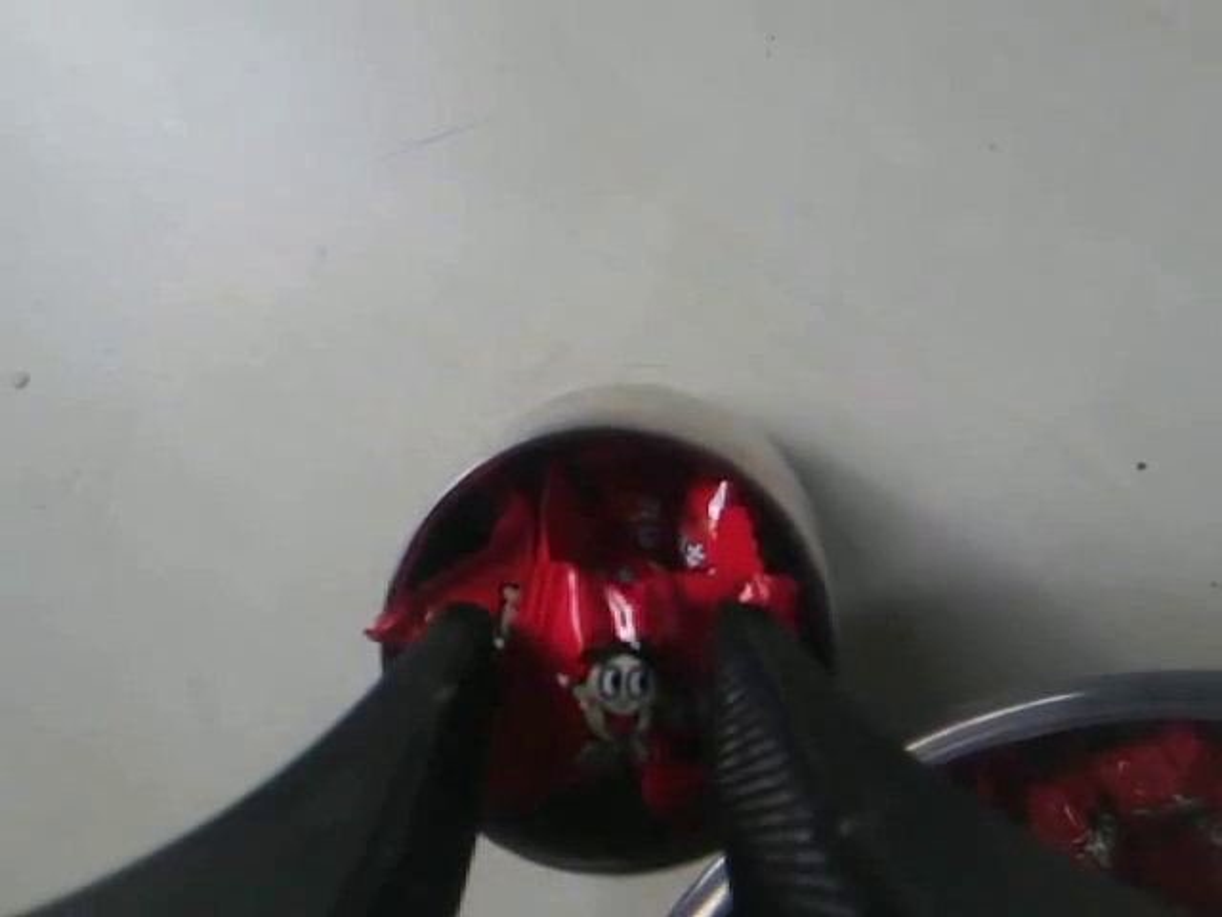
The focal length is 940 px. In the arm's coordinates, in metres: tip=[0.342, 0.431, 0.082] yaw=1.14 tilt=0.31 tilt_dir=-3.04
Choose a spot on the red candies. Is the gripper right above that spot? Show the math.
Red candies: at (611, 690)
Spot straight below the gripper: (611, 648)
Error right in the picture ≈ 0.000 m
Error up in the picture ≈ -0.005 m
Picture right, in the arm's axes = (cos(yaw), sin(yaw)) = (cos(1.14), sin(1.14)) = (0.418, 0.909)
Picture up, in the arm's axes = (-sin(yaw), cos(yaw)) = (-0.909, 0.418)
Move = error right × picture right + error up × picture up = 0.000 × (0.418, 0.909) + (-0.005) × (-0.909, 0.418) = (0.005, -0.002) m
New position = tip + move = (0.342, 0.431) + (0.005, -0.002) = (0.347, 0.429) m
Length of the move = √(0.005² + (-0.002)²) = 0.005 m
Lined up (within 0.02 m)? 0.005 < 0.02, so yes
